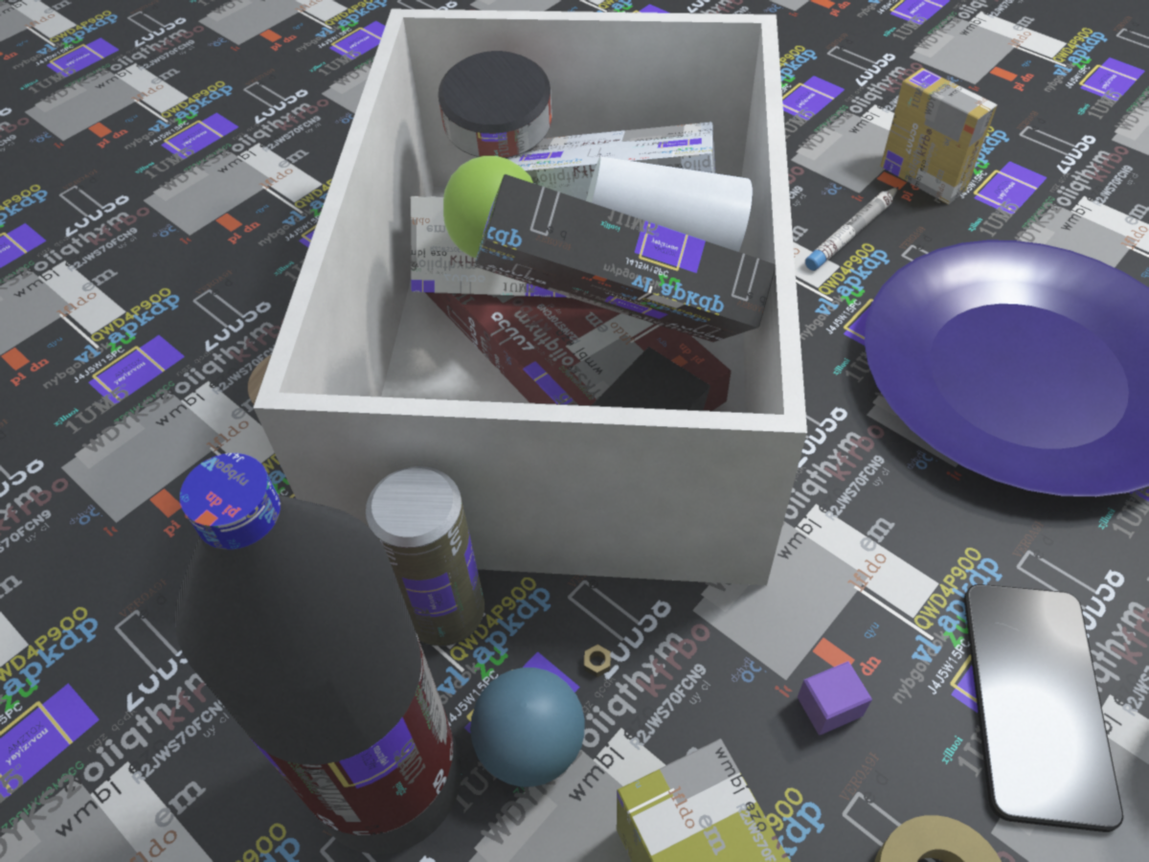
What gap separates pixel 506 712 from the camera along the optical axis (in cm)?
54.6

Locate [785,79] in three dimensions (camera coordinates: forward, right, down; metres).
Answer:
(0.996, 0.212, -0.352)

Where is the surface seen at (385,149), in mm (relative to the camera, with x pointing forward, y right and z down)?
(742, -142, -210)

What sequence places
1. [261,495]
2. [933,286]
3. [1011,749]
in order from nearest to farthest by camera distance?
[261,495]
[1011,749]
[933,286]

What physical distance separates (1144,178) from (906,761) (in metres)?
0.608

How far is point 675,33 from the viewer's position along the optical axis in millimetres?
767

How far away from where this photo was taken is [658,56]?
0.785 meters

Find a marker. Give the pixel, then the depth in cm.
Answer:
(849, 230), 84.3 cm

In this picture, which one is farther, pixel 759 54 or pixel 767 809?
pixel 759 54

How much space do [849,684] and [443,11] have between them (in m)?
0.579

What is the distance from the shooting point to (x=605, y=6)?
1087mm

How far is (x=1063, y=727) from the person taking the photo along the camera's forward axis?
58.8cm

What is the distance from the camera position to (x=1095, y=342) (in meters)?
0.771

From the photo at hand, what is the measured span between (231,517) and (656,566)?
363mm

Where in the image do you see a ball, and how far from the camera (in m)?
(528, 727), 0.541 m

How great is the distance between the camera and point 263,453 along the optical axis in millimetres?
737

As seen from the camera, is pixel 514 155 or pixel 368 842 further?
pixel 514 155

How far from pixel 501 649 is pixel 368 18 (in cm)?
76.5

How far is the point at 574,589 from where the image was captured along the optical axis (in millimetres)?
662
